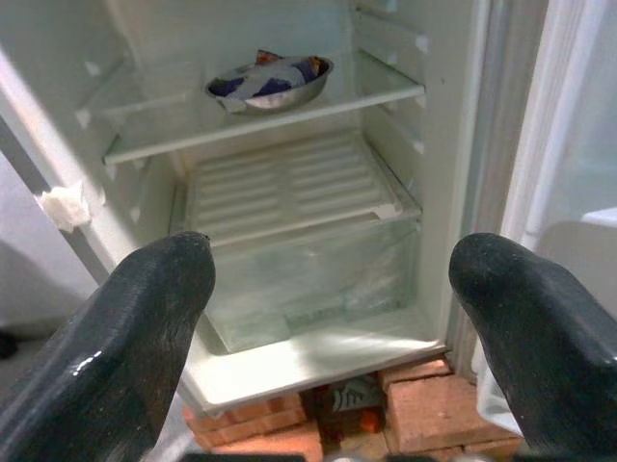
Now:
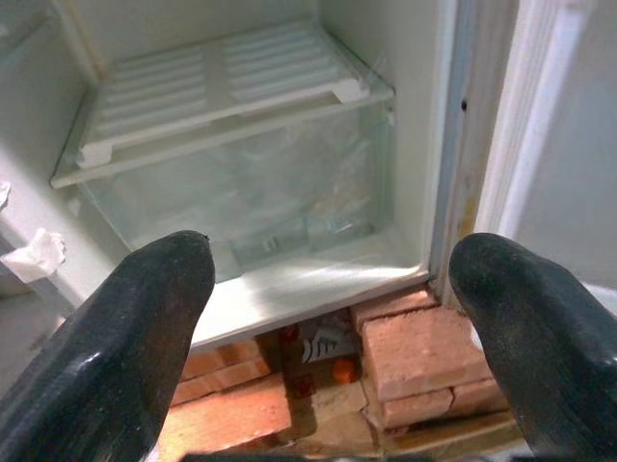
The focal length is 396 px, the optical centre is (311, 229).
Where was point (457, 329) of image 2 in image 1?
[468, 396]
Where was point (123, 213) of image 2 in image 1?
hidden
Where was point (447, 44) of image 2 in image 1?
[461, 202]
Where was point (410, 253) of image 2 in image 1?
[430, 329]
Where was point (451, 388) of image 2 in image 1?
[462, 446]
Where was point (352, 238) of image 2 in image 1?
[382, 311]
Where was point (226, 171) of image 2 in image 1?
[288, 263]
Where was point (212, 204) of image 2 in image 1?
[274, 286]
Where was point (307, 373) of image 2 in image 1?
[337, 421]
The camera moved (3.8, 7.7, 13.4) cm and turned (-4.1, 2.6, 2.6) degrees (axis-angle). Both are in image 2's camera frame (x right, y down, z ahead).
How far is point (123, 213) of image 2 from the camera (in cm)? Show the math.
Match in image 1: hidden, so can't triangulate
Depth by eye: about 44.5 cm
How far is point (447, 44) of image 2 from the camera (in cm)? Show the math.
Match in image 1: (461, 202)
Lens distortion: small
With the camera's turn undone = (461, 202) rotated by (4.1, -2.6, -2.6) degrees = (440, 168)
Shift in y = 168 - 44 = 124 px
Pixels from centre = 168 - 229 = -61 px
Depth = (focal length * move down - pixels from centre * move ahead) / shift = (396 * 7.7 - (-61) * 13.4) / 124 = (3049.2 - (-817.4)) / 124 = 3866.6 / 124 = 31.2 cm
